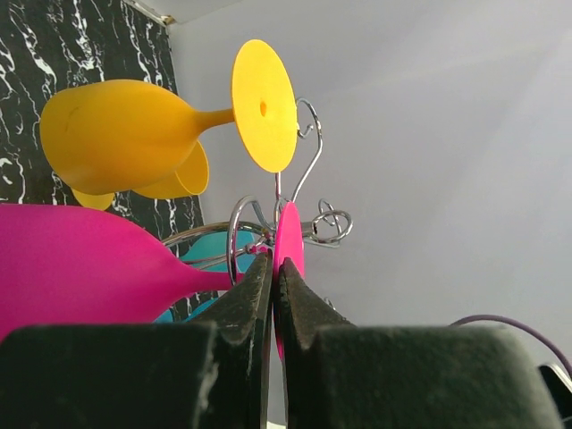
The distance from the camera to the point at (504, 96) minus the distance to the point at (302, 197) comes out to -14 cm.
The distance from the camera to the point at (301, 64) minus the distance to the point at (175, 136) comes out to 49 cm.
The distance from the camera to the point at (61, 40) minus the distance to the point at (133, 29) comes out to -16 cm.
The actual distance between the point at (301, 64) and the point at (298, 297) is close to 70 cm.
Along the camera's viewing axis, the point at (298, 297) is 10 cm out.
